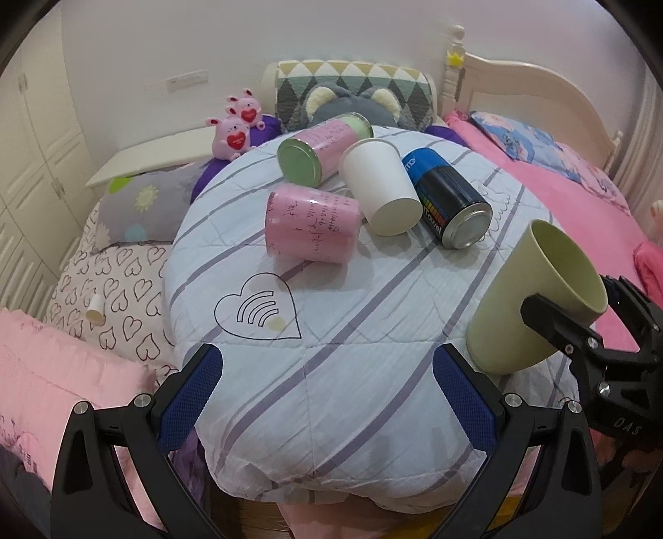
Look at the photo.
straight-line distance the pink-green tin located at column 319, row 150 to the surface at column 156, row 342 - 66.4 cm.
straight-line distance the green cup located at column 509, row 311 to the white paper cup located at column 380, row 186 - 14.9 cm.
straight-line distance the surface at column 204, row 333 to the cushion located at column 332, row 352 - 9.7 cm.
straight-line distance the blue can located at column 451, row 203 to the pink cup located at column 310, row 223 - 13.2 cm.
